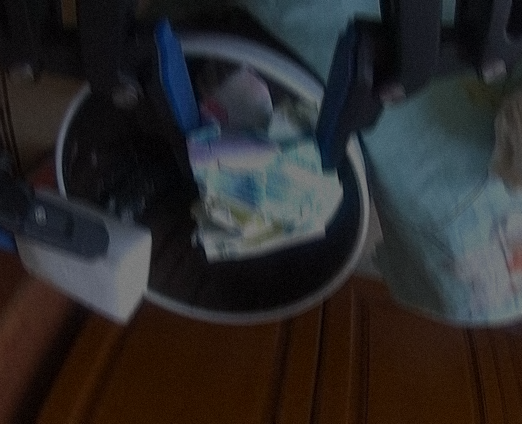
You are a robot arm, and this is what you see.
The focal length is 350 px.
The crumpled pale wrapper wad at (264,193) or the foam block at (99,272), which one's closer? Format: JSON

{"answer": "crumpled pale wrapper wad"}

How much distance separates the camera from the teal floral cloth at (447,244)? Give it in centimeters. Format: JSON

{"answer_cm": 20.9}

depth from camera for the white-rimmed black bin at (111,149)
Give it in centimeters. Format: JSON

{"answer_cm": 24.2}

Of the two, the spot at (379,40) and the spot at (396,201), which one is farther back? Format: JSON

{"answer": "spot at (396,201)"}

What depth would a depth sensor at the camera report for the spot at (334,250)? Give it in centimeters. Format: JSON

{"answer_cm": 21.4}

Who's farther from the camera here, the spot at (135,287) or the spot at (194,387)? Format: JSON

{"answer": "spot at (194,387)"}

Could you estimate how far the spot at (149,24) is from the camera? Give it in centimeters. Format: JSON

{"answer_cm": 6.7}

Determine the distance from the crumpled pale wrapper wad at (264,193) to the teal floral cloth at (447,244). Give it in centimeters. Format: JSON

{"answer_cm": 16.3}

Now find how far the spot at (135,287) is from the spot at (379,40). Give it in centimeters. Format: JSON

{"answer_cm": 12.6}

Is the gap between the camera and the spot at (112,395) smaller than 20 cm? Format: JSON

{"answer": false}

